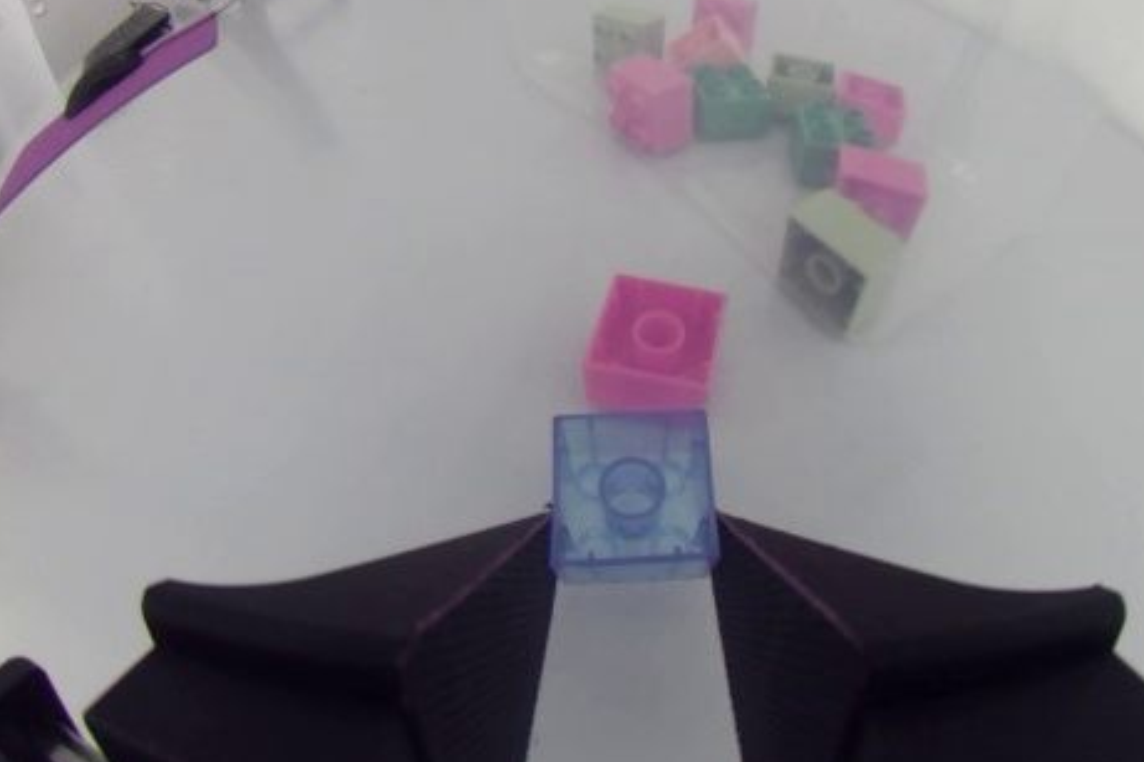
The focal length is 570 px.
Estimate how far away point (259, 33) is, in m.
0.366
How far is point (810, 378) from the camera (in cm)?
16.3
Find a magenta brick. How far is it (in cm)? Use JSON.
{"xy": [656, 331], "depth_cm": 14.6}
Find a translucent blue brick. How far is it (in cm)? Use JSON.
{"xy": [634, 482], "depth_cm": 10.1}
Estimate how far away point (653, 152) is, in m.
0.218
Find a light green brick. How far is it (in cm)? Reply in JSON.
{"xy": [844, 249], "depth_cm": 14.5}
